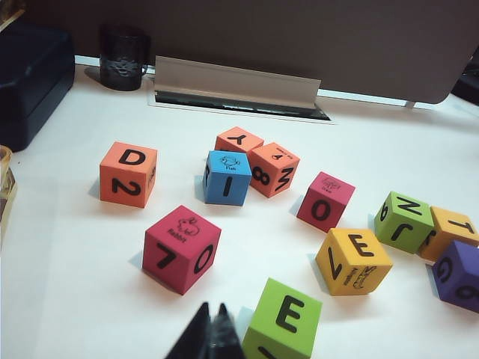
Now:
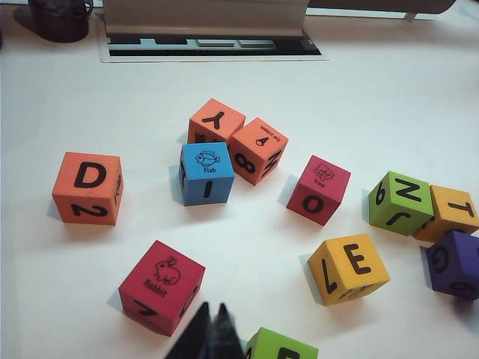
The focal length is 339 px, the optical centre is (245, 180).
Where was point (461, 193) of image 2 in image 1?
[460, 215]
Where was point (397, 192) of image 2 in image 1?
[398, 206]
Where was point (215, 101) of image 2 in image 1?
[239, 128]
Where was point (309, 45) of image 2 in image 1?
[320, 114]
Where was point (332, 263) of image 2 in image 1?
[338, 247]
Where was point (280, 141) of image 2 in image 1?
[292, 159]
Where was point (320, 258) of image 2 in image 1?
[327, 247]
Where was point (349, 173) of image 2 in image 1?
[353, 187]
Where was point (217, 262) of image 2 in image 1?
[230, 246]
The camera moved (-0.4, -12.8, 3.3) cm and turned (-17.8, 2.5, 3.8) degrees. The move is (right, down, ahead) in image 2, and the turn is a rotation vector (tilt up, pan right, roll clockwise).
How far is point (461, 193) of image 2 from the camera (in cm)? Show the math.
Same point in image 1: (460, 215)
Lens distortion: small
Without the rotation = (460, 215) rotated by (17.8, -2.5, -3.8) degrees = (443, 95)
Shift in y = 95 − 193 = -98 px
Pixels from centre = 95 − 180 = -85 px
Depth = (focal length × move down − pixels from centre × move ahead) / shift = (339 × (-12.8) − (-85) × 3.3) / (-98) = (-4339.2 − (-280.5)) / (-98) = -4058.7 / (-98) = 41.4 cm
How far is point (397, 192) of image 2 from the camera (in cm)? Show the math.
Same point in image 1: (398, 206)
Lens distortion: small
Without the rotation = (398, 206) rotated by (17.8, -2.5, -3.8) degrees = (382, 90)
Shift in y = 90 − 192 = -102 px
Pixels from centre = 90 − 180 = -90 px
Depth = (focal length × move down − pixels from centre × move ahead) / shift = (339 × (-12.8) − (-90) × 3.3) / (-102) = (-4339.2 − (-297)) / (-102) = -4042.2 / (-102) = 39.6 cm
